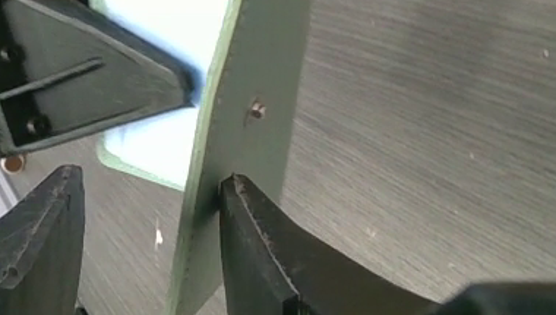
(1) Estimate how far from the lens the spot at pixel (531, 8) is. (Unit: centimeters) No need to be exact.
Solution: 29 centimeters.
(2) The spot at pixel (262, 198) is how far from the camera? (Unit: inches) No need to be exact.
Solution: 5 inches.
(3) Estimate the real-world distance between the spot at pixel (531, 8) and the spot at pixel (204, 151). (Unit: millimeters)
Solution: 205 millimeters.
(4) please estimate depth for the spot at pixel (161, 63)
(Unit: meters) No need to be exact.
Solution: 0.20 meters.
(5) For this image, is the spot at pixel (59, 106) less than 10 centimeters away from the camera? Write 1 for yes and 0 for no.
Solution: 0
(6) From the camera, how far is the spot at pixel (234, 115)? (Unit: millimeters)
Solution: 156 millimeters.
